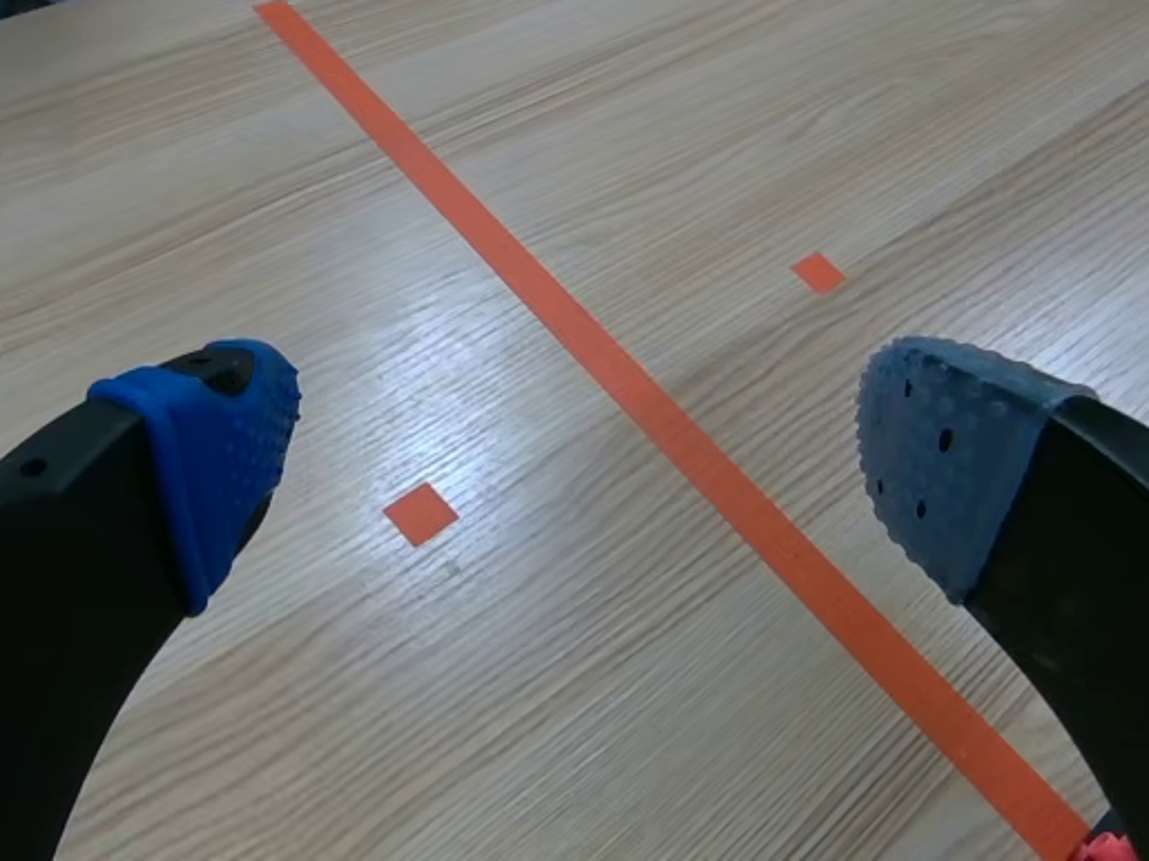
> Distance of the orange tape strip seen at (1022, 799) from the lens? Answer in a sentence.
From the viewpoint of this photo, the orange tape strip seen at (1022, 799) is 27.4 centimetres away.
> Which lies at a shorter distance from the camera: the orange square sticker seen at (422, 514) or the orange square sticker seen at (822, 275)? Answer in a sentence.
In this photo, of the orange square sticker seen at (422, 514) and the orange square sticker seen at (822, 275), the one closer to the camera is the orange square sticker seen at (422, 514).
